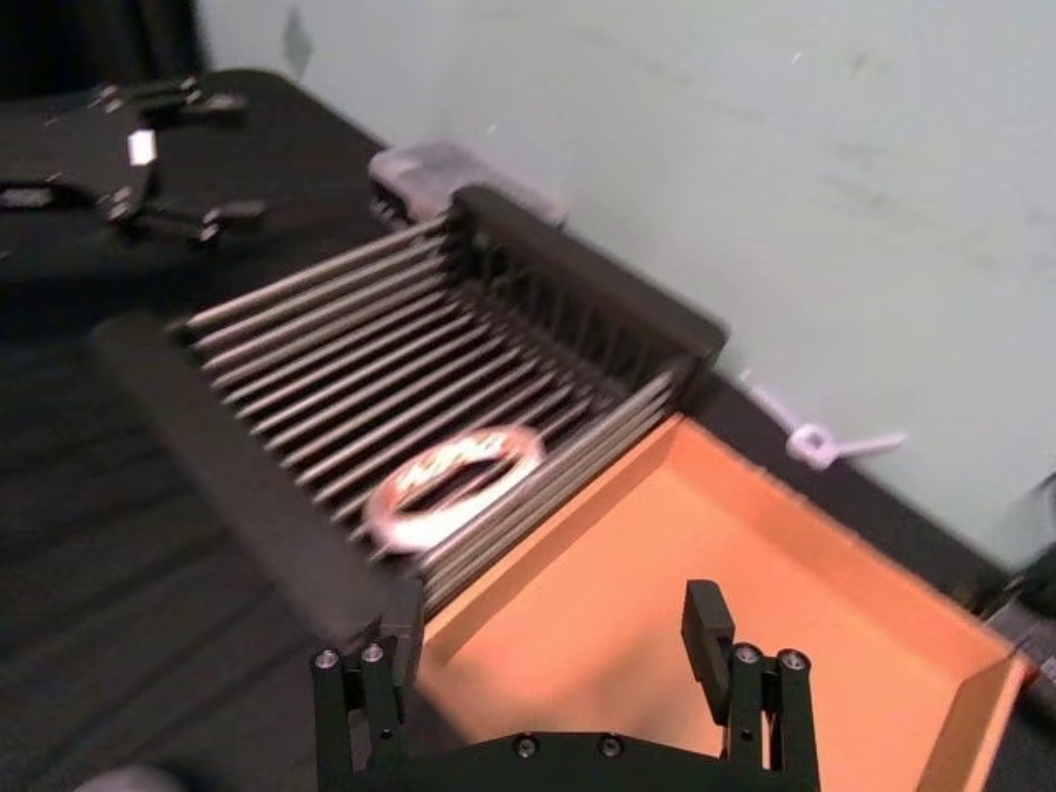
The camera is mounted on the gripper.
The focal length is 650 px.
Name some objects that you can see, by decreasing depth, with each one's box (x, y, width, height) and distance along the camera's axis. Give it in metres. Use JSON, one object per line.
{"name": "white plastic part", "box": [368, 142, 198, 84], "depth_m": 0.541}
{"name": "white plastic part", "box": [741, 371, 168, 99], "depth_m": 0.429}
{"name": "black metal rack", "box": [96, 188, 628, 457], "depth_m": 0.407}
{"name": "orange box", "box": [419, 417, 607, 375], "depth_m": 0.326}

